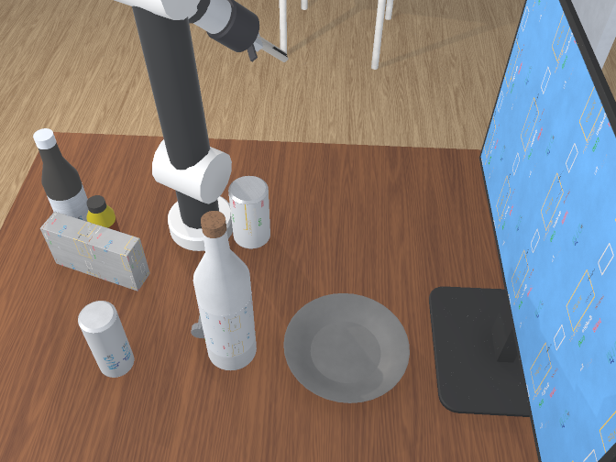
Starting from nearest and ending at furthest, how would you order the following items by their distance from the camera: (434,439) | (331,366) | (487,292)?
(434,439), (331,366), (487,292)

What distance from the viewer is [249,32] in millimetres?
1060

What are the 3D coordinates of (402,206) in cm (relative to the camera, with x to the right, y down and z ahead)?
(17.6, -4.5, 119.2)

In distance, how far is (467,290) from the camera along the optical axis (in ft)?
3.468

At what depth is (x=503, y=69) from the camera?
101.96 inches

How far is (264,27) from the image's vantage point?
2782mm

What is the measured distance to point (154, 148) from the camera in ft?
4.233

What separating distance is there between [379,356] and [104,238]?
470 millimetres

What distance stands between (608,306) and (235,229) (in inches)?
25.50

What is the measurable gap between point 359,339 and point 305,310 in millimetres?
96

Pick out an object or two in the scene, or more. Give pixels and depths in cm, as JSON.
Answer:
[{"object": "plate", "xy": [346, 347], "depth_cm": 98.9}, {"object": "bottle", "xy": [60, 178], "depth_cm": 100.7}, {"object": "can", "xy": [249, 212], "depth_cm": 104.4}]

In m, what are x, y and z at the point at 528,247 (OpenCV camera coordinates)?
(0.278, 0.021, 0.816)

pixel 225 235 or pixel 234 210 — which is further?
pixel 234 210

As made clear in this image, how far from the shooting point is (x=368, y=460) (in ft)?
2.881

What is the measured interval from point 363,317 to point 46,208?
2.057 ft

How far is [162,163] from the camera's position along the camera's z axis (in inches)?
39.72

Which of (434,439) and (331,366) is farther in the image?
(331,366)

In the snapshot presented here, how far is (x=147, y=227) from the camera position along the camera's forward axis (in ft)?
3.769
